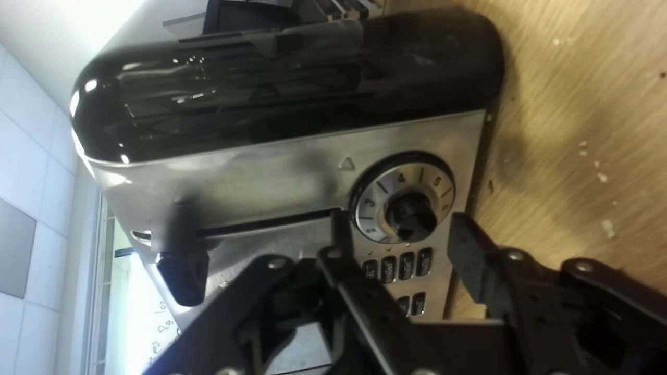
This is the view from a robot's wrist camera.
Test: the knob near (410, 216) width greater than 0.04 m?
Nope.

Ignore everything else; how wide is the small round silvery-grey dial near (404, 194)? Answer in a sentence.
Side to side, the width of the small round silvery-grey dial near (404, 194) is about 0.047 m.

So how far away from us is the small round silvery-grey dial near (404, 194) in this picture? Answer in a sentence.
Along the camera's viewing axis, the small round silvery-grey dial near (404, 194) is 0.163 m out.

